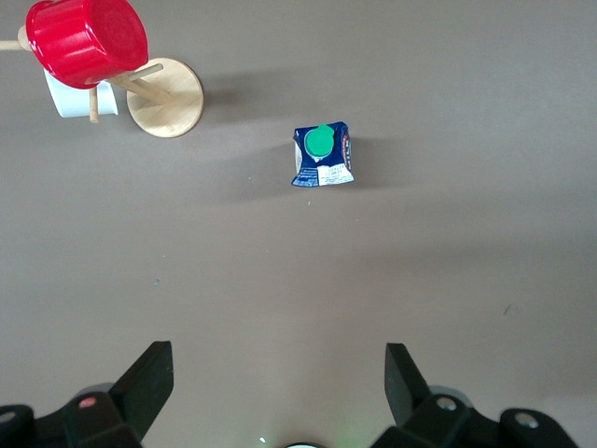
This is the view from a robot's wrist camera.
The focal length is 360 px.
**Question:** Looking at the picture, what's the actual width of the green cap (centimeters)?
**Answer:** About 3.1 centimetres across.

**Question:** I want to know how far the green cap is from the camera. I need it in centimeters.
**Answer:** It's 40.1 centimetres away.

